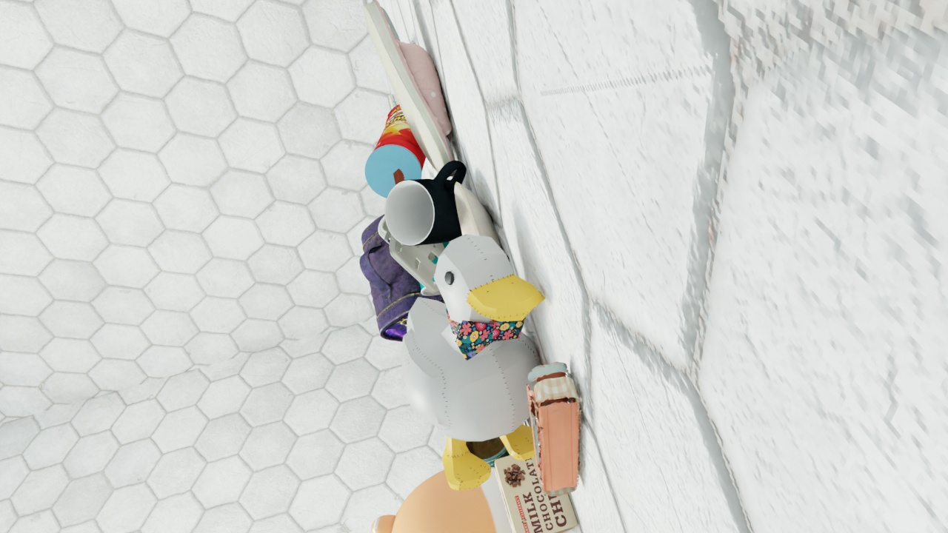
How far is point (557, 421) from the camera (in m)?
0.571
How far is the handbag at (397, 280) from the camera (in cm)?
120.3
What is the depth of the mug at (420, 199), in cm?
89.6
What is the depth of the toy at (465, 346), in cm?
69.1
